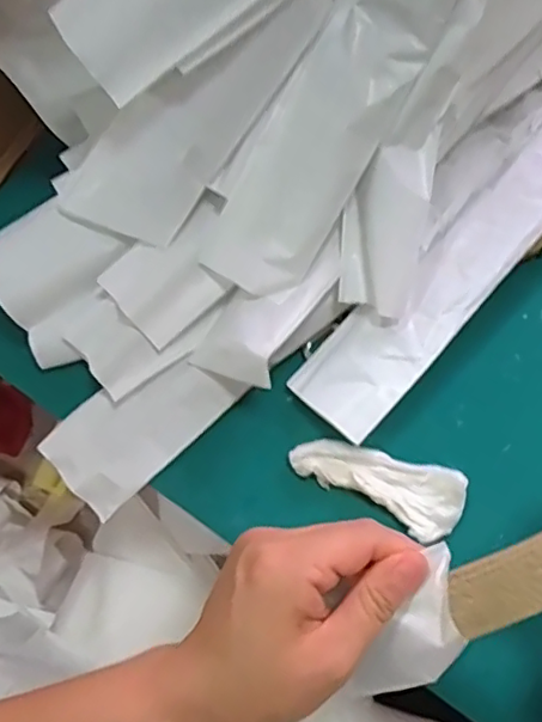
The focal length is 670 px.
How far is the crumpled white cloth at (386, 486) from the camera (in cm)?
36.4
